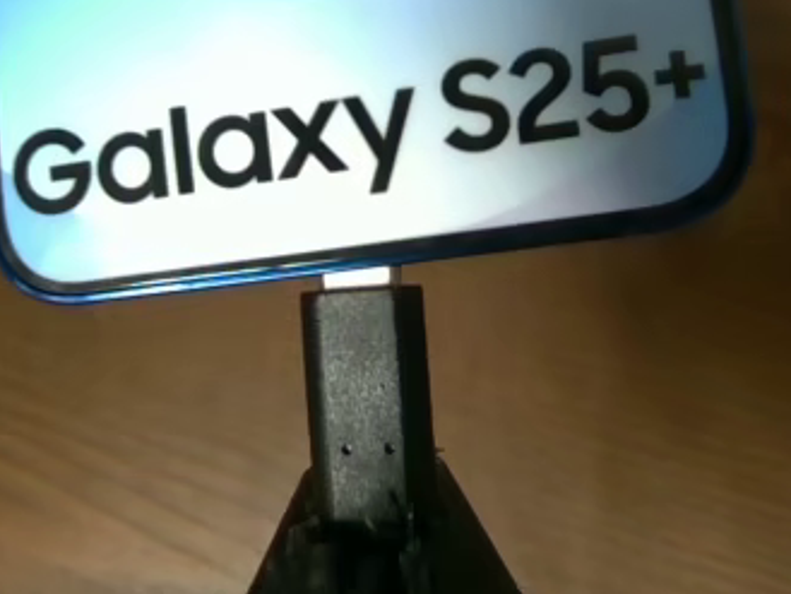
How far in front of the end effector tip, along its axis, is the phone in mm? Roughly is fine.
Answer: 6 millimeters
what correction lines the end effector up with the phone? horizontal and vertical
A. 0 millimeters to the right and 59 millimeters up
B. 0 millimeters to the right and 59 millimeters down
Answer: A
